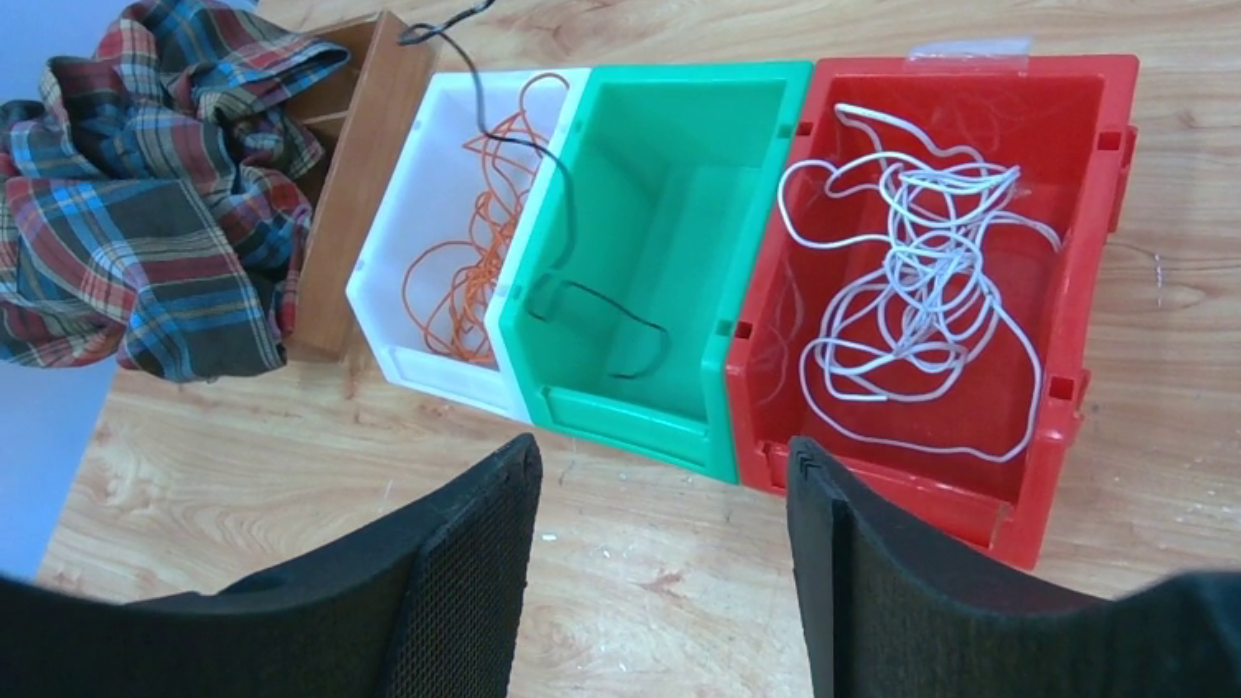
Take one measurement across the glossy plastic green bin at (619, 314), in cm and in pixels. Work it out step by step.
Real span ~ 18.1 cm
Edges: (609, 443), (679, 67)
Apparent span = sqrt((679 - 609)**2 + (443 - 67)**2) = 382 px
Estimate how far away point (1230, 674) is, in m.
0.032
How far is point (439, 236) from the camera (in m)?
0.428
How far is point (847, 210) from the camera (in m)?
0.311
